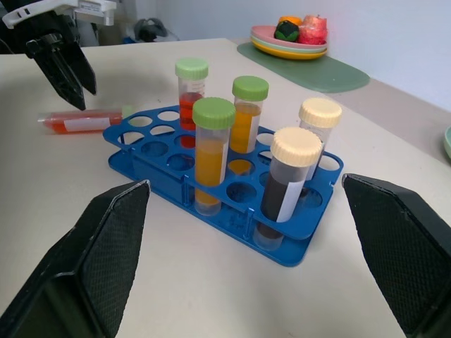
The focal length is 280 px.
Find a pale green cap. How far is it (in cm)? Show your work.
Pixel: (190, 68)
Edges: (175, 69), (208, 69)
Apparent span = 208 - 175 = 33 px
Physical span ≈ 3.3 cm
Distance = focal length · physical span / apparent span = 280 · 3.3 / 33 = 28.0 cm
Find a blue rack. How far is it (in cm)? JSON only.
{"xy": [157, 158], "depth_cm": 28.1}
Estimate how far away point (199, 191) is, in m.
0.27
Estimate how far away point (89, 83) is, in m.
0.38
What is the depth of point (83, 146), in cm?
35.3
